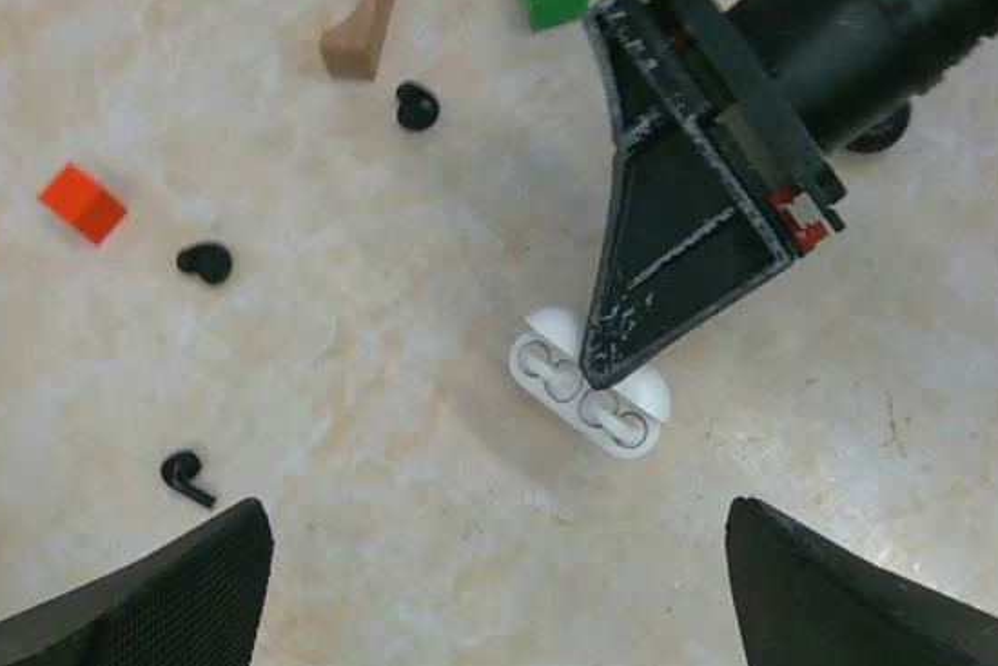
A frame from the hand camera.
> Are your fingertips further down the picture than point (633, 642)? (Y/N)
N.
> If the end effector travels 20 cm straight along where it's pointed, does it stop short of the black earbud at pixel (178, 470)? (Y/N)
N
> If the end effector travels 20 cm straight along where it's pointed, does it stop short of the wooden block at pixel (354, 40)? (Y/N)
Y
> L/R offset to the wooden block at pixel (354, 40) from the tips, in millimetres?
My estimate is 74 mm left.
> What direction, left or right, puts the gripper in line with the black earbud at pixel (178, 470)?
Left, no doubt.
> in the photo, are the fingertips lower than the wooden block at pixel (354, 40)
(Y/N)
Y.
